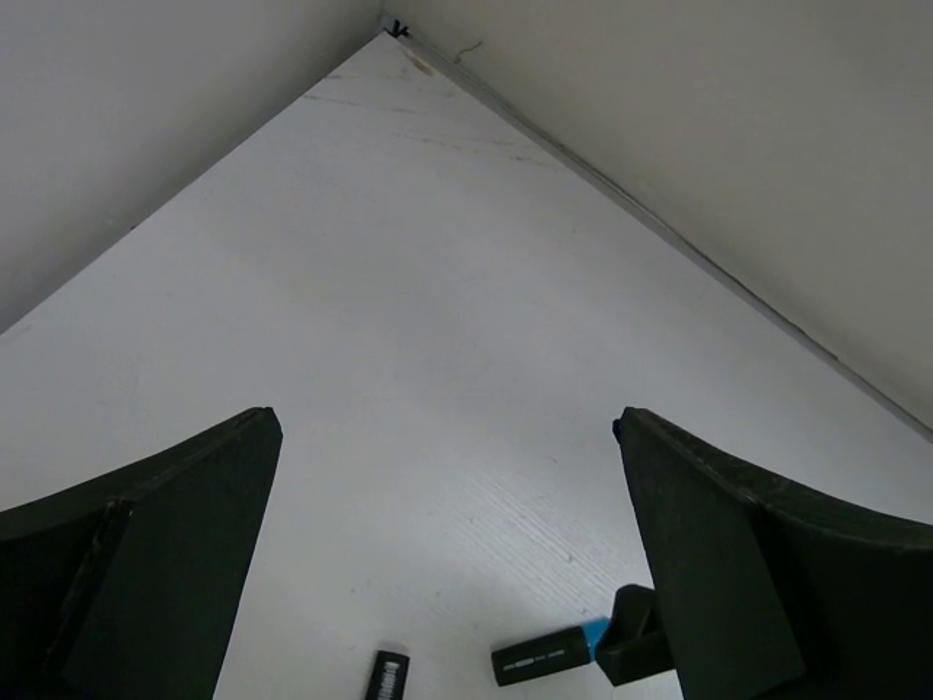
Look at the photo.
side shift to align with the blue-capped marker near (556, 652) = Right: 7.0 centimetres.
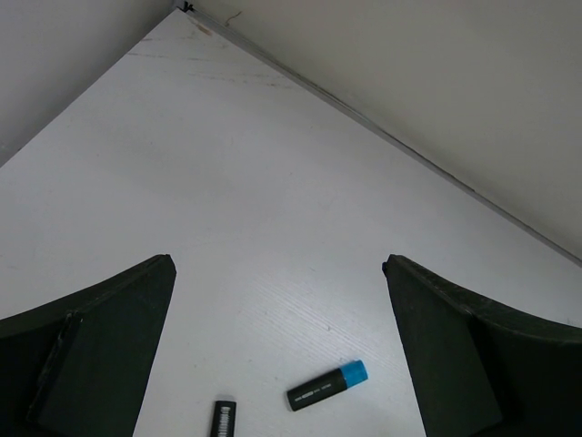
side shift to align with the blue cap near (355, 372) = Right: 8.4 centimetres.
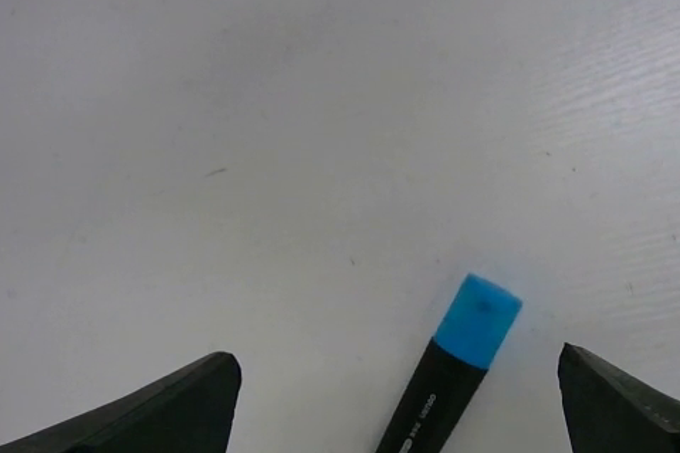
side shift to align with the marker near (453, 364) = Right: 2.0 centimetres.
